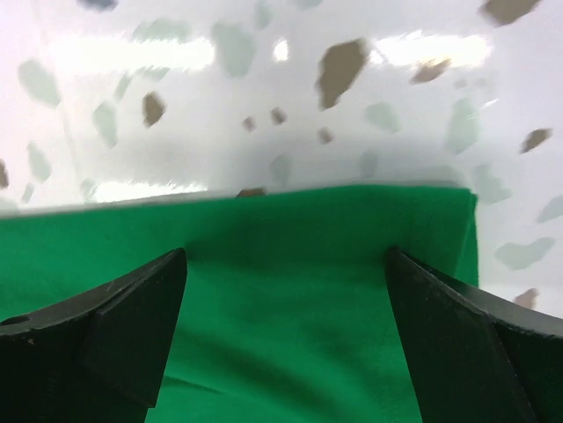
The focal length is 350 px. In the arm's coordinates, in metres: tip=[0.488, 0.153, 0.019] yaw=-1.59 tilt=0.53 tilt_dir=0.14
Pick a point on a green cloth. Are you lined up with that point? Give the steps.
Green cloth: at (286, 338)
Where the gripper would land: (286, 252)
Error right in the image ≈ -0.001 m
Error up in the image ≈ -0.049 m
Image right, in the arm's axes = (cos(yaw), sin(yaw)) = (cos(-1.59), sin(-1.59)) = (-0.019, -1.000)
Image up, in the arm's axes = (-sin(yaw), cos(yaw)) = (1.000, -0.019)
Move = error right × image right + error up × image up = -0.001 × (-0.019, -1.000) + (-0.049) × (1.000, -0.019) = (-0.049, 0.002) m
Target = tip + move = (0.488, 0.153) + (-0.049, 0.002) = (0.439, 0.155) m
Distance to move = √((-0.049)² + 0.002²) = 0.049 m
Lined up (within 0.02 m)? 0.049 ≥ 0.02, so no
